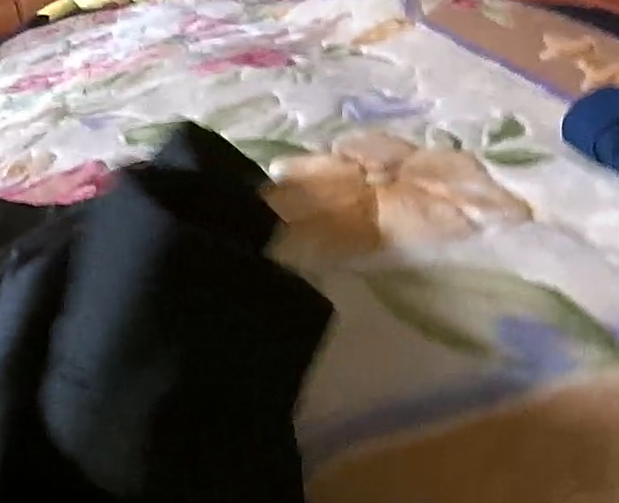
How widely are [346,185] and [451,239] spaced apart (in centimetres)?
9.0

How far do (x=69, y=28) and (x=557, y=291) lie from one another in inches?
59.94

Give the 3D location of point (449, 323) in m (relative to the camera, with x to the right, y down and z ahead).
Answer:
(0.056, 0.026, 0.211)

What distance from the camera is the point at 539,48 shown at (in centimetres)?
54.2

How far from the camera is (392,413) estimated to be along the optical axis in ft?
0.568

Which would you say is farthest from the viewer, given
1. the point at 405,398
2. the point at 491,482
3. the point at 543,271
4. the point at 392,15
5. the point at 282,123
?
the point at 392,15

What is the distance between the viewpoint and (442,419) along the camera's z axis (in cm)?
16.8

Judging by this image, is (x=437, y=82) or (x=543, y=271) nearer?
(x=543, y=271)

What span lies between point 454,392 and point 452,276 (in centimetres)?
7.4

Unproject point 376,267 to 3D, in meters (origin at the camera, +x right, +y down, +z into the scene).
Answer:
(0.031, 0.007, 0.256)

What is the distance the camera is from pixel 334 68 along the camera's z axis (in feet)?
2.054

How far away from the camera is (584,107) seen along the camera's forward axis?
35.1cm

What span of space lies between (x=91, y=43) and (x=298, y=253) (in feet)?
4.009

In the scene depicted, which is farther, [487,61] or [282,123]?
[487,61]

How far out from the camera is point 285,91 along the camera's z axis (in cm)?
54.5

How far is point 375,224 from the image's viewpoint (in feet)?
0.969

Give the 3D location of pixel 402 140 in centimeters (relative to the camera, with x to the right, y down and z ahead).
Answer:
(7.1, -8.4, 40.5)

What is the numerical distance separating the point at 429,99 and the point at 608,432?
396 mm

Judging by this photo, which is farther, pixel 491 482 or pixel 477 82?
pixel 477 82

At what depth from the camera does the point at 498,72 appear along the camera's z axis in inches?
20.85

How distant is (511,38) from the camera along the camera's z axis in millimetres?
577

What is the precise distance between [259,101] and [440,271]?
0.334m

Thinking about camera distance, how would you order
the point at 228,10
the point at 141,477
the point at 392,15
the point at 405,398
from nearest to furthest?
the point at 141,477, the point at 405,398, the point at 392,15, the point at 228,10
